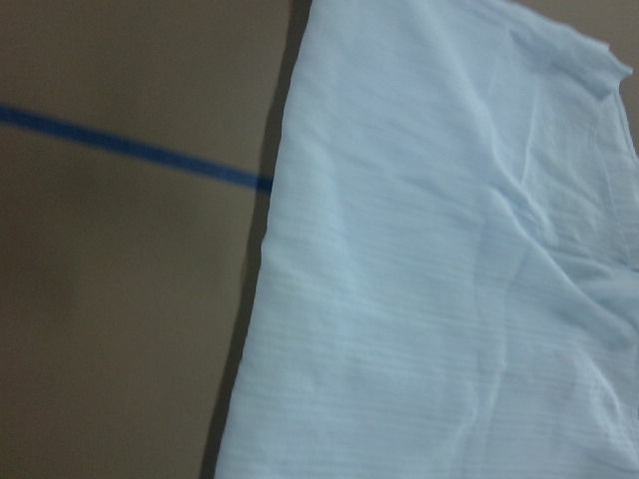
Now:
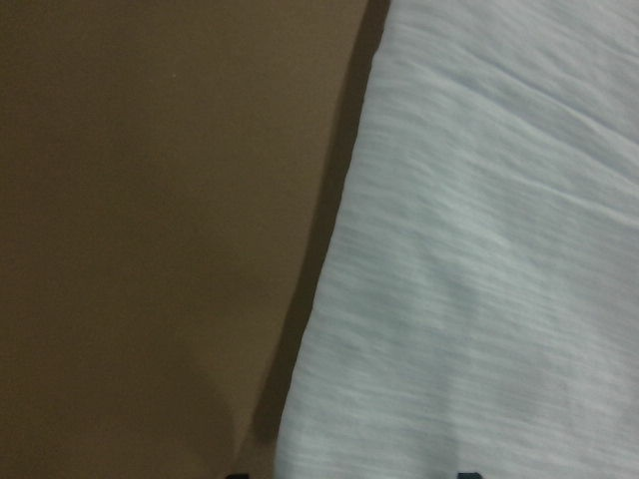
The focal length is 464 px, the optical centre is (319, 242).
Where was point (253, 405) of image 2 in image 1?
out of view
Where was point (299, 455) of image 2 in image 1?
out of view
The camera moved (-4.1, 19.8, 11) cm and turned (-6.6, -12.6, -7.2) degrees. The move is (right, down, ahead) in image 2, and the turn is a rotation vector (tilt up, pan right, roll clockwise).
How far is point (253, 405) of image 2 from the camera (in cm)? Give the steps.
In image 1: out of view, so can't triangulate
Depth: about 15.7 cm
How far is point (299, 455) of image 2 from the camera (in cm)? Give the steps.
In image 1: out of view, so can't triangulate
Depth: about 15.8 cm
